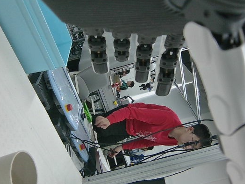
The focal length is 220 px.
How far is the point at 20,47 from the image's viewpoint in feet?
2.06

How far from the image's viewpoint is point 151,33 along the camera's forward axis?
0.310 ft

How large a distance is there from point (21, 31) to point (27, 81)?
0.15 m

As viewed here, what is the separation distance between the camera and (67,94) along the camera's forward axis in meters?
0.96

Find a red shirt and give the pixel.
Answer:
(144, 120)

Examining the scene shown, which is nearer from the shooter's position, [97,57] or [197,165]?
[97,57]

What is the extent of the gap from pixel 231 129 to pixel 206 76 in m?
0.02

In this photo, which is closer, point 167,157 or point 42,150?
point 42,150

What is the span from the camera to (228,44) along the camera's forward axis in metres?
0.07

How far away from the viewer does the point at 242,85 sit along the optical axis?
7.7 cm

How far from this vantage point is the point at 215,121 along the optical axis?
3.57 inches

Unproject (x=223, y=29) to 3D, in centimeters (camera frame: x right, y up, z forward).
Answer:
(3.3, 2.0, 7.0)

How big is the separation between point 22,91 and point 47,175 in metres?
0.25

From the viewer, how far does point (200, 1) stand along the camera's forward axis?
0.207 feet

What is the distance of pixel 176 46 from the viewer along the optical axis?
17.7 centimetres

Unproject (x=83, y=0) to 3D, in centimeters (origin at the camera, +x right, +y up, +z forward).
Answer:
(-1.4, 3.3, 7.8)

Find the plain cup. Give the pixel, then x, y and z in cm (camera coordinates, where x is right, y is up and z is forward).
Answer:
[4, 179], at (-16.8, -12.4, 30.8)
